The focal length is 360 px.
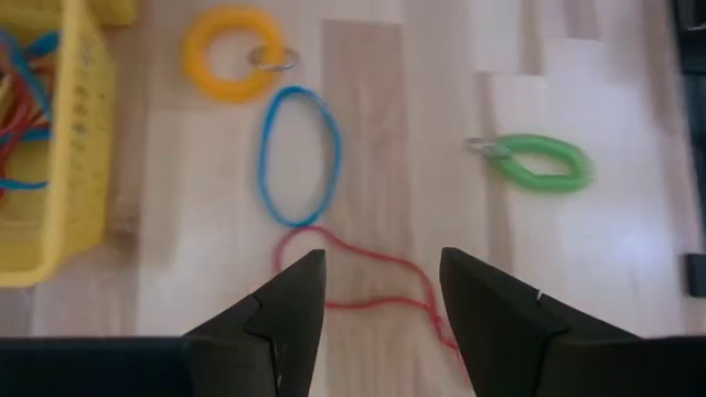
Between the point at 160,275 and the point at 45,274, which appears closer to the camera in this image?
the point at 45,274

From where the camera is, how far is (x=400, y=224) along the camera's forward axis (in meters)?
0.189

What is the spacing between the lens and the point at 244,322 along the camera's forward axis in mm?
62

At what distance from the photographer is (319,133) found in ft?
0.620

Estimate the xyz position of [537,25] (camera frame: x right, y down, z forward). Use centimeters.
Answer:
(11.3, -10.9, 21.9)

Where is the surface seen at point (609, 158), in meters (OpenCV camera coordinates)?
(0.154, -0.026, 0.214)

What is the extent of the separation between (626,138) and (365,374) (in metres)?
0.208

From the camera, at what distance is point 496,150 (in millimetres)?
200

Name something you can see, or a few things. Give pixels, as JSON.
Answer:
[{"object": "blue band", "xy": [298, 154]}, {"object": "green ring", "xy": [542, 162]}, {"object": "orange ring", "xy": [230, 54]}, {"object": "thin red rubber band", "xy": [364, 270]}]

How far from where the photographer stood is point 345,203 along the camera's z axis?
18.6cm

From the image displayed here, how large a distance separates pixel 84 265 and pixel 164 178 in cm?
5.3

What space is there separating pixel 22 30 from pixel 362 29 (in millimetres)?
157

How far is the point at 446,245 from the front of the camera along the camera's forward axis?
7.54 inches

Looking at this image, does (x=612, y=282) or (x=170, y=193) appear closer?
(x=170, y=193)

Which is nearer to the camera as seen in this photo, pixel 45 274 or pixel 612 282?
pixel 45 274

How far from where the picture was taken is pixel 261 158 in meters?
0.182

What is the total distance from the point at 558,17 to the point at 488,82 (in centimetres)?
6.9

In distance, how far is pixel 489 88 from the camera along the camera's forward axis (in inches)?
8.18
